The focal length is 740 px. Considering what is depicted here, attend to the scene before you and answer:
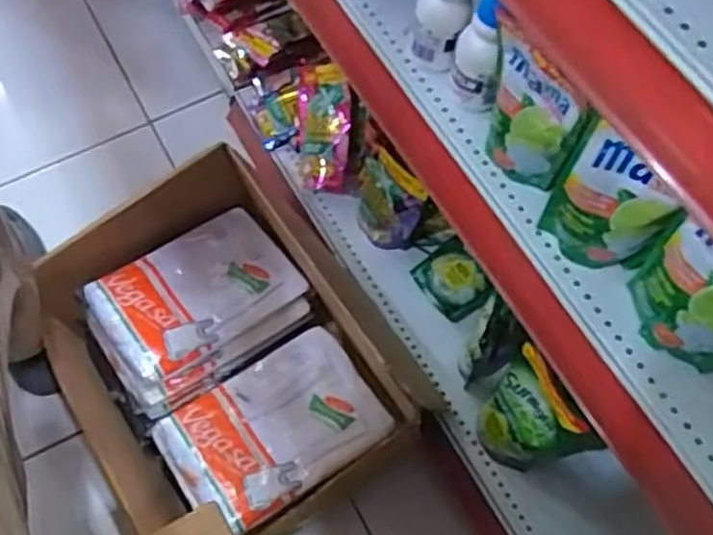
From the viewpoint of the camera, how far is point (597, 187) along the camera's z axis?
0.55 m

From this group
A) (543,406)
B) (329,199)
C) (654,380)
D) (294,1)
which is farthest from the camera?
(294,1)

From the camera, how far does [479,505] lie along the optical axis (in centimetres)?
81.5

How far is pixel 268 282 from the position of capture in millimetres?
885

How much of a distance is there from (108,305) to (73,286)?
75 mm

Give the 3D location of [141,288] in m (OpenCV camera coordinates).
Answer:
(-0.251, 0.024, 0.851)

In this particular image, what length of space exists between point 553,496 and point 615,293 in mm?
308

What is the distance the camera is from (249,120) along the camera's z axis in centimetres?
100.6

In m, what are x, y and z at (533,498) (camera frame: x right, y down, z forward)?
(0.185, 0.243, 0.806)

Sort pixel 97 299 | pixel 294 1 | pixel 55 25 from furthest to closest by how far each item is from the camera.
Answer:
pixel 55 25 → pixel 294 1 → pixel 97 299

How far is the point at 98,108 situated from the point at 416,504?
1035 millimetres

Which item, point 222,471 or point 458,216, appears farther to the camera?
point 458,216

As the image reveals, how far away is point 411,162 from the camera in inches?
34.85

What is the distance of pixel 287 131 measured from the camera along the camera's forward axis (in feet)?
3.22

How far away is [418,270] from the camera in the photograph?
891 mm

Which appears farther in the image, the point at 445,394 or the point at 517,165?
the point at 445,394

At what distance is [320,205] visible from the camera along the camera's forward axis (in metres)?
0.94

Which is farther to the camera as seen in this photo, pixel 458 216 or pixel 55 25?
pixel 55 25

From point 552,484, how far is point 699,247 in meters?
0.38

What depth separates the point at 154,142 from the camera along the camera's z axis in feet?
3.81

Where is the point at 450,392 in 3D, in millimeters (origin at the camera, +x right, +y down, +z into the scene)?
(105, 140, 852)

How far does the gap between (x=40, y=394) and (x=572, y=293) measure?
0.68 meters

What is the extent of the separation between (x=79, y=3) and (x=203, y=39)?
15.91 inches
